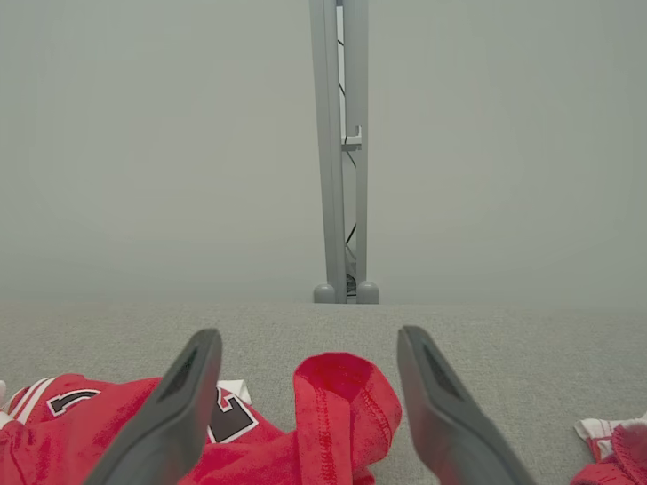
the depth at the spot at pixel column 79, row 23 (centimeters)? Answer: The camera is 65.5 cm from the spot at pixel column 79, row 23.
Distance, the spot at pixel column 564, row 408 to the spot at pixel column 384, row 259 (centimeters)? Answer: Just about 47.6 cm.
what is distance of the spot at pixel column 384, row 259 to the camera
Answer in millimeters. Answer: It's roughly 772 mm from the lens.
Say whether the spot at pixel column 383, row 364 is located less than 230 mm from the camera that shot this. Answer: no
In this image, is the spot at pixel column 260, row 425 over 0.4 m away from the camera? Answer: no
